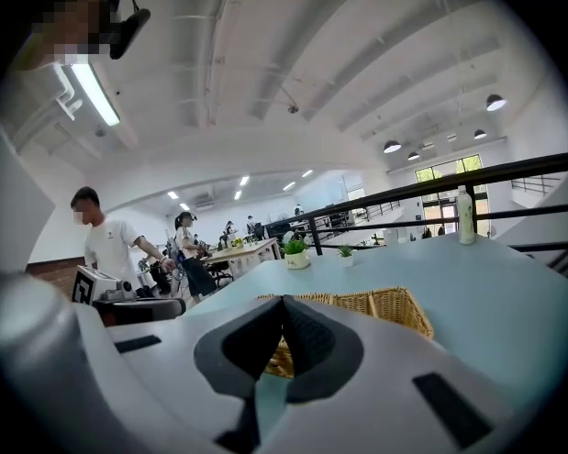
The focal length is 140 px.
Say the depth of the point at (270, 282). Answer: 60cm.
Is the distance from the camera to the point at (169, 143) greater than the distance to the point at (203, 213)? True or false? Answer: False.
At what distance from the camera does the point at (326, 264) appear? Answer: 61cm.
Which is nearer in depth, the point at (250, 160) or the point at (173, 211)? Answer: The point at (250, 160).
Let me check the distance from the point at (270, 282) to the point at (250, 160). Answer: 290cm.
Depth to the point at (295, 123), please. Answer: 333cm.
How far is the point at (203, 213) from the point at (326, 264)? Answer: 595cm.
